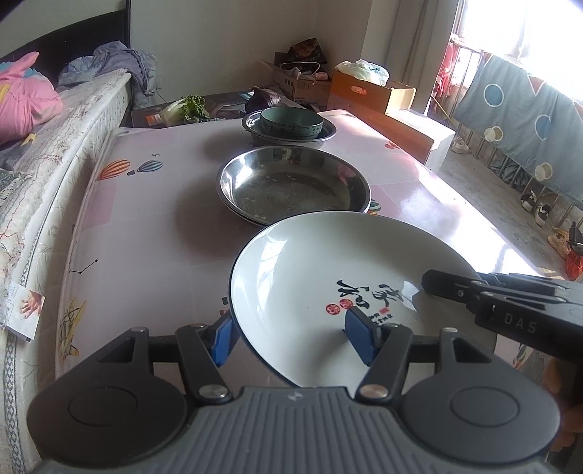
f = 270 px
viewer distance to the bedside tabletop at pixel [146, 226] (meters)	0.300
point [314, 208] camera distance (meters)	0.353
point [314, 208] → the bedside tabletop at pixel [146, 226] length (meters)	0.217
